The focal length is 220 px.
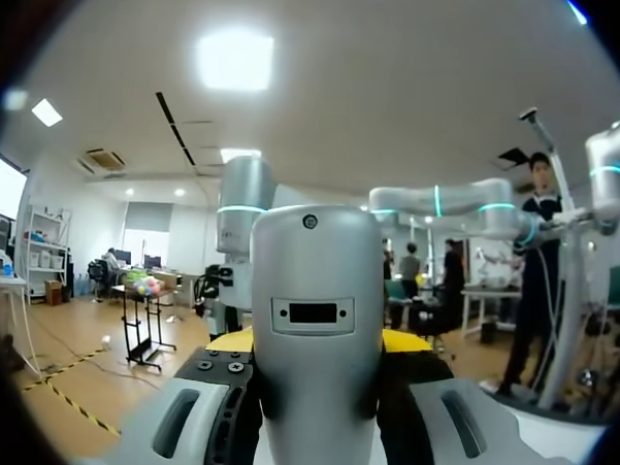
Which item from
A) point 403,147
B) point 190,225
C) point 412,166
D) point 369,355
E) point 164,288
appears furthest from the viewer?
point 190,225

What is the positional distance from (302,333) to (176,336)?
10.666 feet

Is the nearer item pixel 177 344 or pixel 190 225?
pixel 177 344

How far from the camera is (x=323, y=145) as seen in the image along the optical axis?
108.73 inches

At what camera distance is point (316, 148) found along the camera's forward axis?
9.344ft

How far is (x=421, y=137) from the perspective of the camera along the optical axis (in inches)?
89.86

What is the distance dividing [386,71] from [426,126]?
948mm

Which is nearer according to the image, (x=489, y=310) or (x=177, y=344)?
(x=177, y=344)

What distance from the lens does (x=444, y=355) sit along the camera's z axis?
1963 mm

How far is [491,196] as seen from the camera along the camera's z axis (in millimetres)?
463

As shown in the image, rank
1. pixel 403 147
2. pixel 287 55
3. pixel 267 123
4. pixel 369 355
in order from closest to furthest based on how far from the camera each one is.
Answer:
pixel 369 355
pixel 287 55
pixel 267 123
pixel 403 147

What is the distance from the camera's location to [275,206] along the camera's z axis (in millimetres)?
429

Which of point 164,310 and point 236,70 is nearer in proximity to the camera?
point 236,70

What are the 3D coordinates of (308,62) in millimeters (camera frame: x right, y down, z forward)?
(-34, -1421, 1417)

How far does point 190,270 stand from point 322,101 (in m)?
4.342

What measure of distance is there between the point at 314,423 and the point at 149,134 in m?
3.304

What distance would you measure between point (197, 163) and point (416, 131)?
3246mm

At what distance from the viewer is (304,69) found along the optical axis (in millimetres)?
1500

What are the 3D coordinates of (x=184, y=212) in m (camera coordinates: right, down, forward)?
(-3.043, -0.485, 4.646)

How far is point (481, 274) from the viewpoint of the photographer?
271.9cm

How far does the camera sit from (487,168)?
2.598m

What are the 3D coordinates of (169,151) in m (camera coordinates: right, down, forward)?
(-2.130, -1.231, 2.639)

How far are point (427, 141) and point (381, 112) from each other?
2.727 ft
